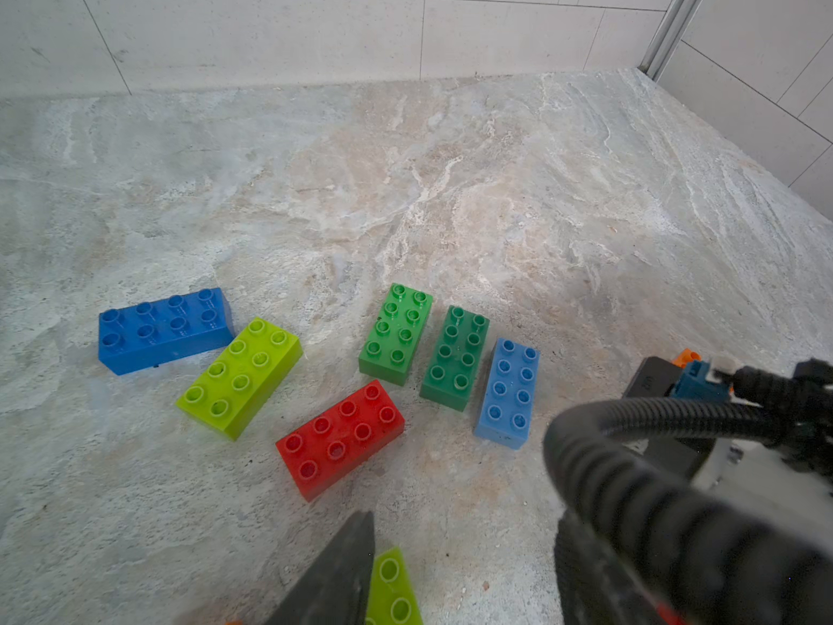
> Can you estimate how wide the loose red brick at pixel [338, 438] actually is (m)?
0.033 metres
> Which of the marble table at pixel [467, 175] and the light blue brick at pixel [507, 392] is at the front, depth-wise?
the light blue brick
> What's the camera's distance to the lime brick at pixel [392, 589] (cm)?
16.5 centimetres
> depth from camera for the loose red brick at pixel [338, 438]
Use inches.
7.8 inches
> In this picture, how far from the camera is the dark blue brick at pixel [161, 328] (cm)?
21.1 centimetres
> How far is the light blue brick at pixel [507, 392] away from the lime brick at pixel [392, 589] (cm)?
11.4 centimetres
